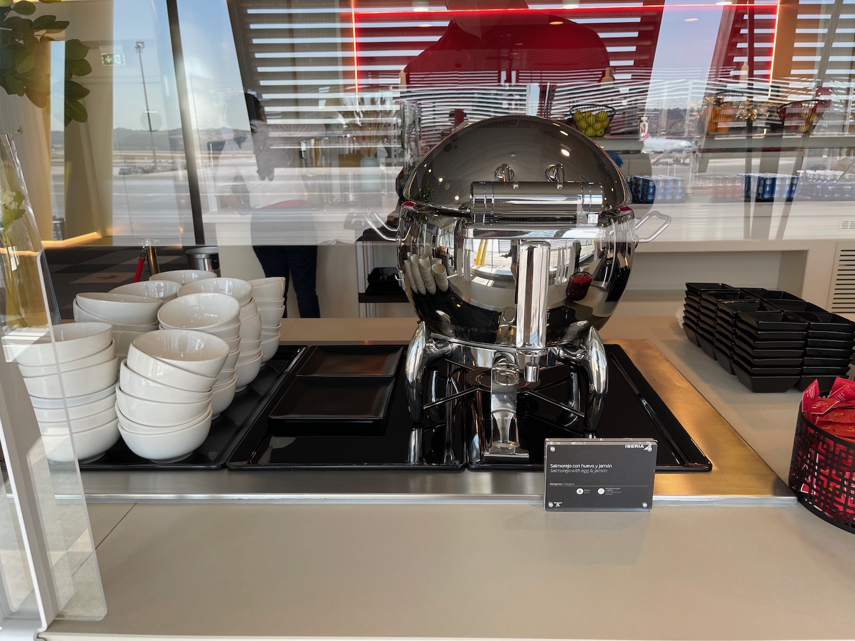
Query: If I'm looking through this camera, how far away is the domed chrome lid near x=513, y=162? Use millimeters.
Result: I'd say 1230 mm.
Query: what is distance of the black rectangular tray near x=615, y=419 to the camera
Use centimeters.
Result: It's about 138.5 cm away.
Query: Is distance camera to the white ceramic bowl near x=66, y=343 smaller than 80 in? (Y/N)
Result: Y
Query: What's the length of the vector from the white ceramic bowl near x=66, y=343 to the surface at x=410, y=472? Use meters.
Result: Around 0.523 m.
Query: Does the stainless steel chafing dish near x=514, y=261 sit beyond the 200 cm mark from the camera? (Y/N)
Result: N
